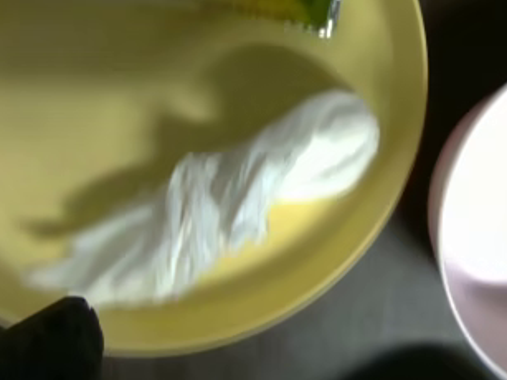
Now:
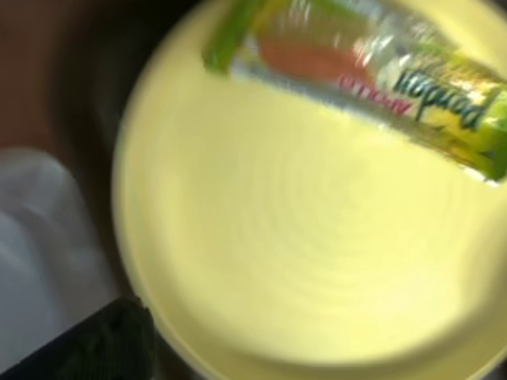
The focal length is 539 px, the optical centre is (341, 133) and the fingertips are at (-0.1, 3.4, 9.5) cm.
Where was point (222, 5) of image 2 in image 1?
out of view
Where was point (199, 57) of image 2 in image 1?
out of view
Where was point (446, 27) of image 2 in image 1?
out of view
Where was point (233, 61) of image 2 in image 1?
out of view
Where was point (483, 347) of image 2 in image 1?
[374, 206]
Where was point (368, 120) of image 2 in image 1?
out of view
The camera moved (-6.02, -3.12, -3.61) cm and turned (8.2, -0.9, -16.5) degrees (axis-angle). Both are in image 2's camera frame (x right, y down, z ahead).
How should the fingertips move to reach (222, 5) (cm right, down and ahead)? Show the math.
In image 1: out of view, so can't triangulate
Depth by eye: about 20.9 cm
Right of the camera = (x - centre x) * depth / focal length = (222 - 341) * 20.9 / 539 = -4.6 cm
Down from the camera = (y - centre y) * depth / focal length = (5 - 133) * 20.9 / 539 = -5.0 cm
From the fingertips = (right, down, depth) - fingertips = (-4.6, -5.0, 20.9) - (-0.1, 3.4, 9.5) = (-4.5, -8.4, 11.4) cm
Between the fingers? no
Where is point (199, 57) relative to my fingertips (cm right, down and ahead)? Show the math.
In image 1: out of view, so can't triangulate
Depth by eye: about 21.2 cm
Right of the camera = (x - centre x) * depth / focal length = (199 - 341) * 21.2 / 539 = -5.6 cm
Down from the camera = (y - centre y) * depth / focal length = (57 - 133) * 21.2 / 539 = -3.0 cm
From the fingertips = (right, down, depth) - fingertips = (-5.6, -3.0, 21.2) - (-0.1, 3.4, 9.5) = (-5.5, -6.4, 11.7) cm
Between the fingers? no
